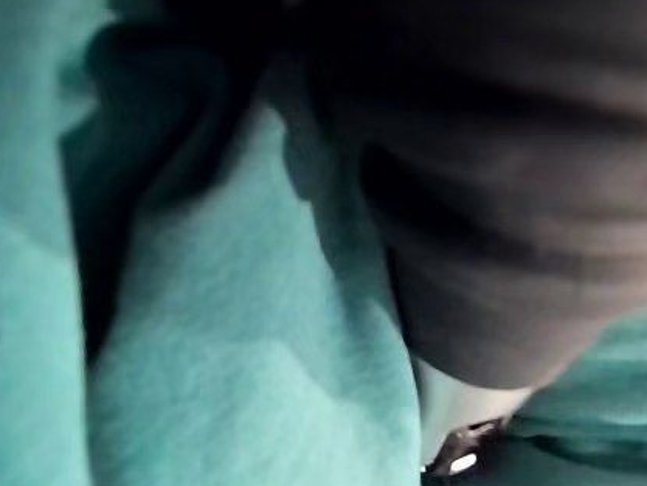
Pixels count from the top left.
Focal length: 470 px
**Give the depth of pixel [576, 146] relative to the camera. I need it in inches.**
2.1

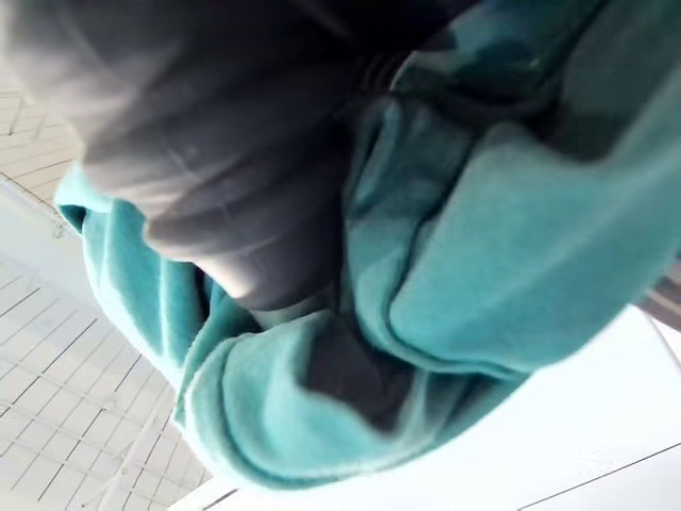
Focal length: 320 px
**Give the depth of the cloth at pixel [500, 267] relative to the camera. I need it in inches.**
2.3

